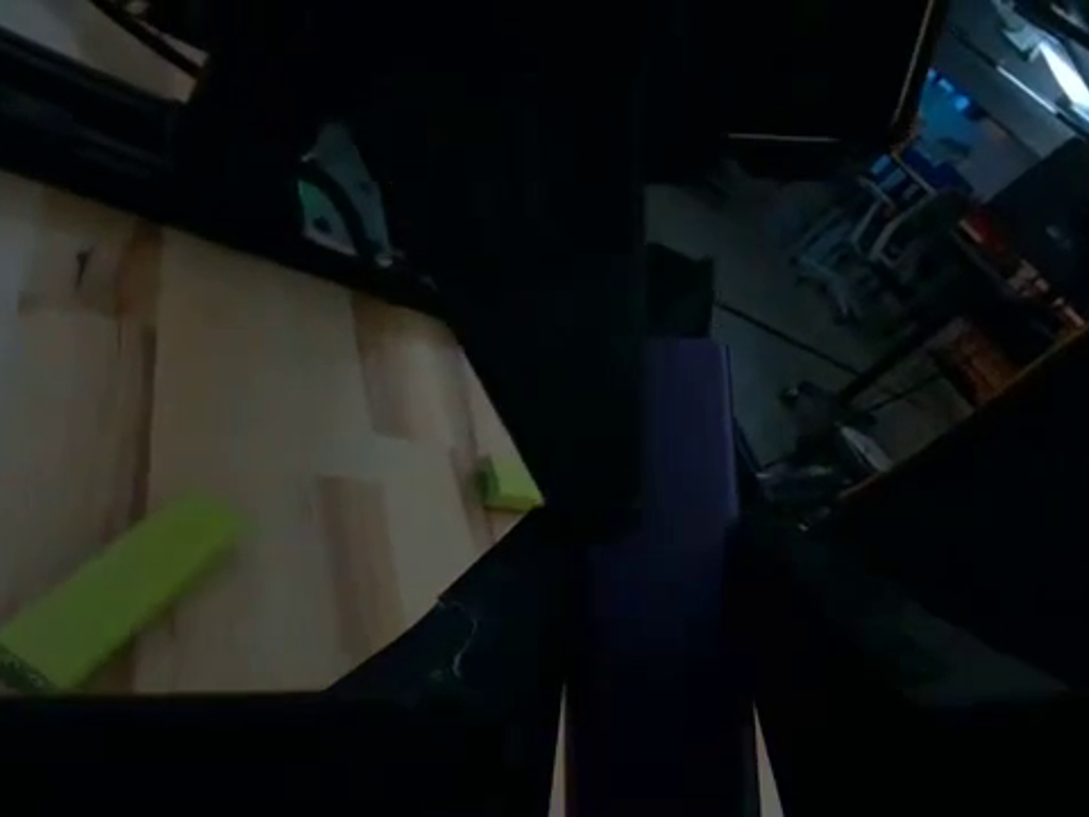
(1) Teleop here, how wide is the yellow-green block at pixel (78, 625) so I can set the jaws in inches?
Solution: Approximately 1.0 inches.
(2) what is distance of the yellow-green block at pixel (78, 625) to the camera
In inches, please.
Solution: Approximately 8.0 inches.
